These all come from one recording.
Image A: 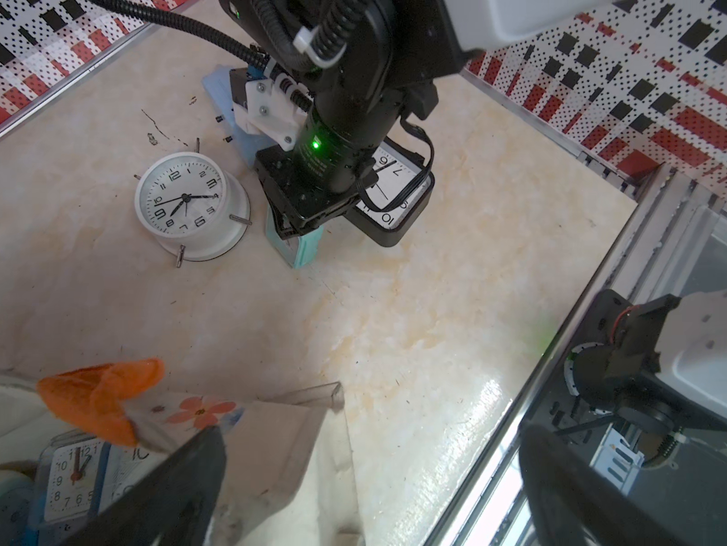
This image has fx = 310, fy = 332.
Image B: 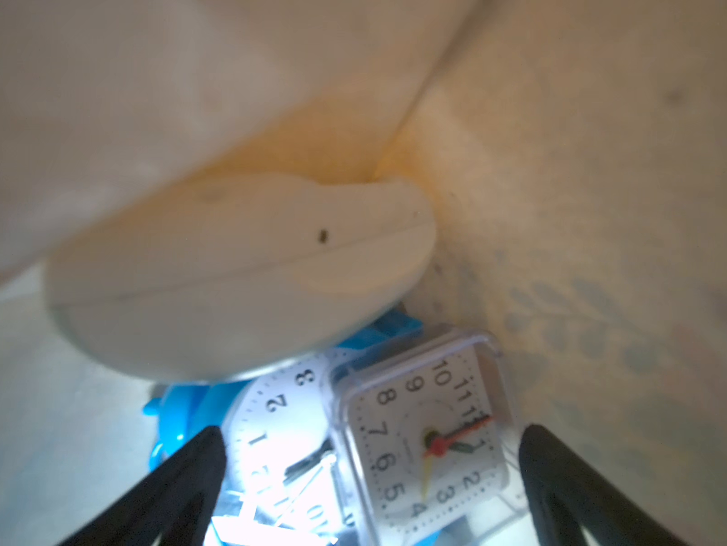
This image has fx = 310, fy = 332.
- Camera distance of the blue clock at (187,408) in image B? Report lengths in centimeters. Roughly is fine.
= 13
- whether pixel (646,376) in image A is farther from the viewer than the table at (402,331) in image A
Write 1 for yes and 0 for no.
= 0
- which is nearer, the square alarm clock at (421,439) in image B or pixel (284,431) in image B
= square alarm clock at (421,439) in image B
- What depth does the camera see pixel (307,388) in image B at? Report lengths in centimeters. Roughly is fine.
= 13
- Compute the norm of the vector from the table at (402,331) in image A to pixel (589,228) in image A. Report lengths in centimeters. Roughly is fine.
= 28
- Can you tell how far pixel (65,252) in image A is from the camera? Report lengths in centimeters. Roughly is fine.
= 39
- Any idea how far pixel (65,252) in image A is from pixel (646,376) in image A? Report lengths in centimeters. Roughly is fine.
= 60
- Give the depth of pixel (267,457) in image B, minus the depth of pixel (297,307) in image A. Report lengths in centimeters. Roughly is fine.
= -24
